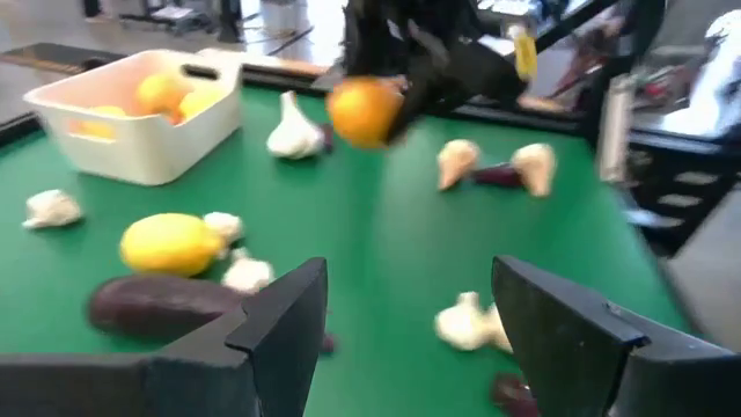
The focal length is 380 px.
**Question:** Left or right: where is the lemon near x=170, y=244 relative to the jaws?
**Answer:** left

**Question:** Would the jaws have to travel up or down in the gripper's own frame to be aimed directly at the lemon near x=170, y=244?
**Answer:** down

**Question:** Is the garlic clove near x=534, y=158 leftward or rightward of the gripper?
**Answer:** right

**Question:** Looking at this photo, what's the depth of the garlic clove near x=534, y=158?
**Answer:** 45.6 centimeters

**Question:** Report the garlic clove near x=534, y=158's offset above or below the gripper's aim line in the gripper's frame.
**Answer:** down 3.7 centimeters

